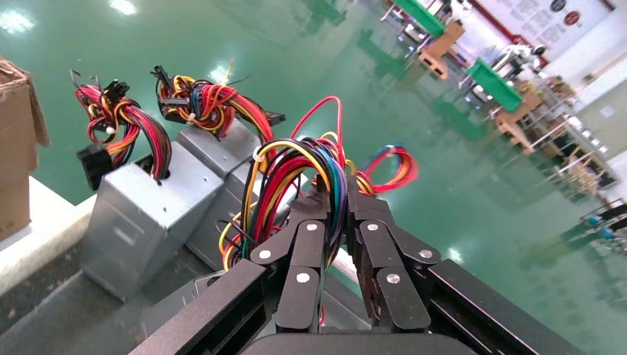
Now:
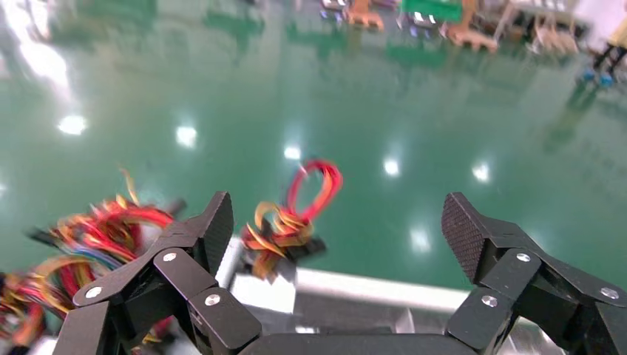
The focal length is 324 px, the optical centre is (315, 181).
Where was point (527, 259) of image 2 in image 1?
on the gripper
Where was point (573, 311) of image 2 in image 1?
on the gripper
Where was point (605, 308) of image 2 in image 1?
on the gripper
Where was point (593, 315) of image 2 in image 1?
on the gripper
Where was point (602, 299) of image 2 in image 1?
on the gripper
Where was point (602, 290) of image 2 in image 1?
on the gripper
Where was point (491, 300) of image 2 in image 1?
on the gripper
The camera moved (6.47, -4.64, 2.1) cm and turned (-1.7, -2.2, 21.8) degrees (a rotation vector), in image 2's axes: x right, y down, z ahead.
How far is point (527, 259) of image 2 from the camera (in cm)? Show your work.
Match in image 1: it moves with the camera, so can't triangulate
Depth ≈ 9.5 cm
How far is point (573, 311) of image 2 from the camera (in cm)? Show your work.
Match in image 1: it moves with the camera, so can't triangulate
Depth ≈ 8.7 cm
